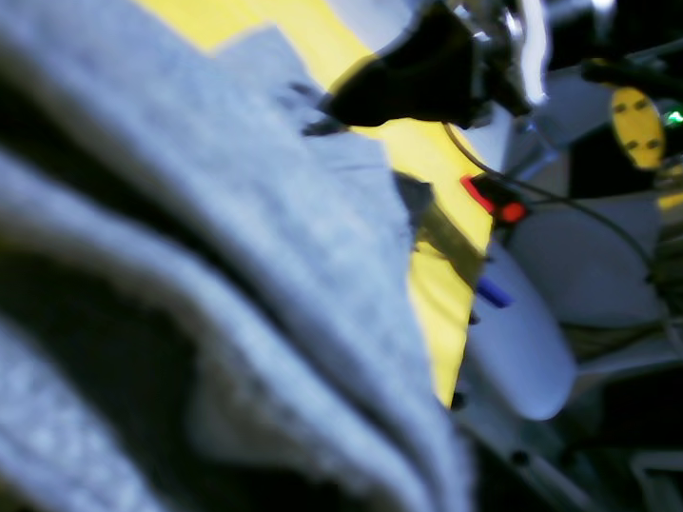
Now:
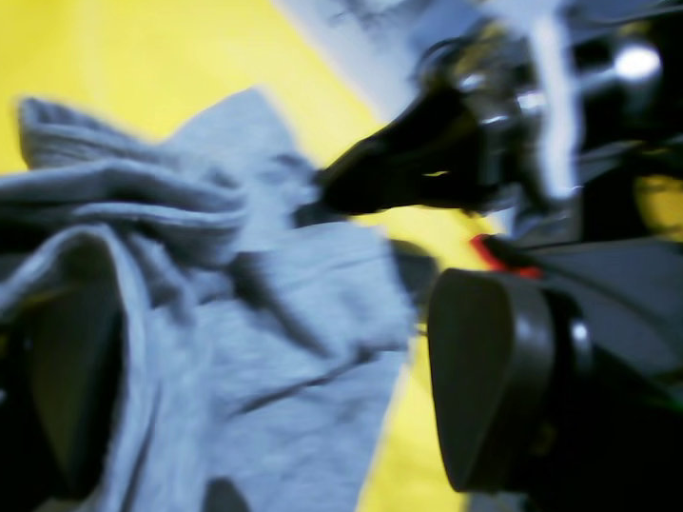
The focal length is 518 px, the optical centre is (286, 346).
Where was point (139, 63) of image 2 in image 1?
out of view
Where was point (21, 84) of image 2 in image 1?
hidden
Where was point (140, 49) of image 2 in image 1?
out of view
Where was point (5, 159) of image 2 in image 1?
hidden
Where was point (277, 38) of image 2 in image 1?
out of view
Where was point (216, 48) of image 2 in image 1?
out of view
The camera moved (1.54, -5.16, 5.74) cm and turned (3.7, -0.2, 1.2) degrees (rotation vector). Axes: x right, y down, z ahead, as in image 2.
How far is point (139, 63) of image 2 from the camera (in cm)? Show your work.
In image 1: out of view, so can't triangulate
Depth by eye ≈ 35.2 cm
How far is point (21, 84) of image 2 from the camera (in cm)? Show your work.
In image 1: hidden, so can't triangulate
Depth by eye ≈ 27.5 cm
